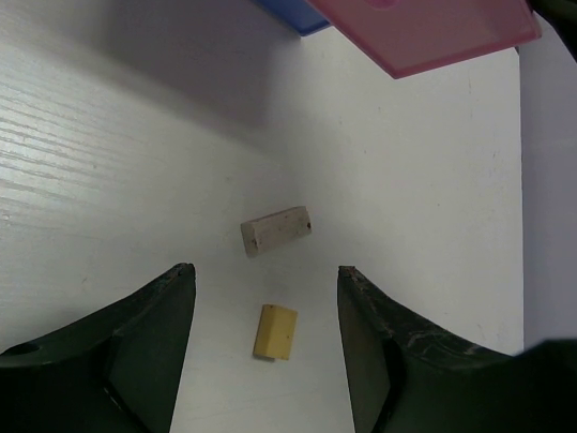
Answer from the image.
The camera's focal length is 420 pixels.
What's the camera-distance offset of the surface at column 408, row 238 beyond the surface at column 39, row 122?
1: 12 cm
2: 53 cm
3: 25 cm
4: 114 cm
3: 25 cm
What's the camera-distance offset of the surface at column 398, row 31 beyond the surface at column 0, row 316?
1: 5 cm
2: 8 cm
1: 5 cm
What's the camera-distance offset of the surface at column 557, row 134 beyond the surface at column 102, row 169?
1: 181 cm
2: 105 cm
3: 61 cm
3: 61 cm
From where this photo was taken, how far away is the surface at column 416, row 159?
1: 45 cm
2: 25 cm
1: 45 cm
